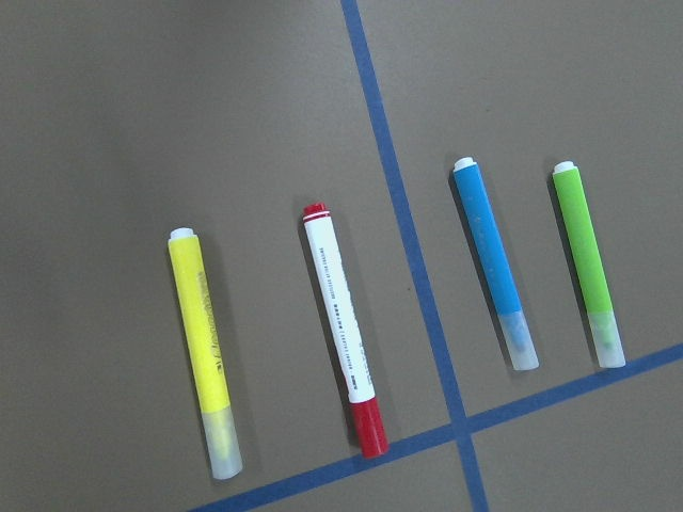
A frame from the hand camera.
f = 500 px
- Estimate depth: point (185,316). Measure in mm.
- 252 millimeters
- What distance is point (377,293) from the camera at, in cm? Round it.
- 28 centimeters
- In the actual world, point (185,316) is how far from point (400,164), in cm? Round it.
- 15 centimeters
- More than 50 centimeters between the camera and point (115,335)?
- no
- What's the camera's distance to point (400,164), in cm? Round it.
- 29 centimeters
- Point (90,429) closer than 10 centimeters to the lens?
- no
